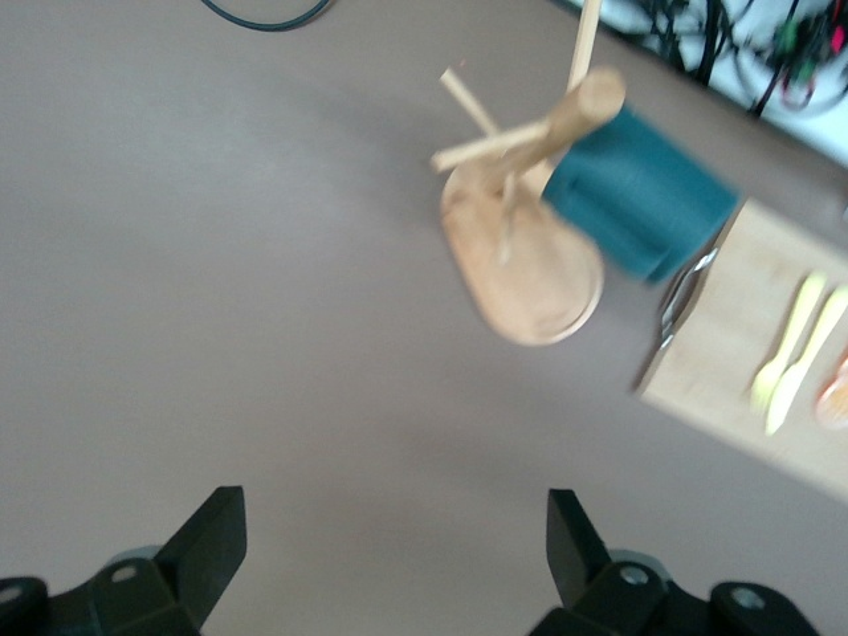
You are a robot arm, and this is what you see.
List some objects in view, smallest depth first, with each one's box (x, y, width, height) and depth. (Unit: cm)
wooden tray: [441, 162, 162, 184]; 55.1 cm
wooden tray: [639, 200, 209, 301]; 56.6 cm
yellow knife: [766, 285, 82, 151]; 56.9 cm
yellow fork: [750, 272, 77, 143]; 57.4 cm

